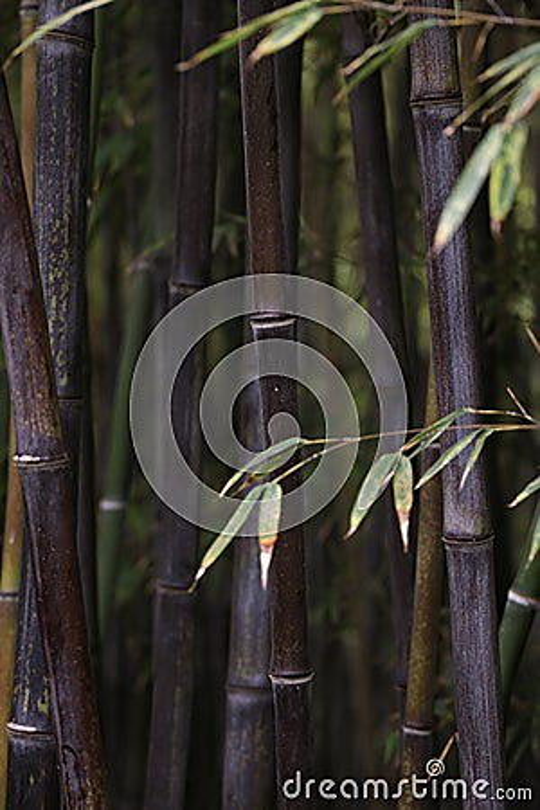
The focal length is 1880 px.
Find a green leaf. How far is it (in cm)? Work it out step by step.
Pixel: (468, 186)
Edge pixels: (436, 251), (501, 125)
Apparent size = sqrt((501 - 436)**2 + (251 - 125)**2) = 142 px
Real size ~ 7.9 cm
Distance = focal length * real size / apparent size = 1880 * 7.9 / 142 = 104.6 cm
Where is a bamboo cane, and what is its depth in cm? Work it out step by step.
Pixel: (380, 283)
Edge pixels: (359, 13), (402, 710)
Apparent size = sqrt((402 - 359)**2 + (710 - 13)**2) = 698 px
Real size ~ 59.6 cm
Distance = focal length * real size / apparent size = 1880 * 59.6 / 698 = 160.5 cm
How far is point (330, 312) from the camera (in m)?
1.957
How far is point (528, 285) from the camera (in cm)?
198.6
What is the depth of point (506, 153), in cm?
105.2
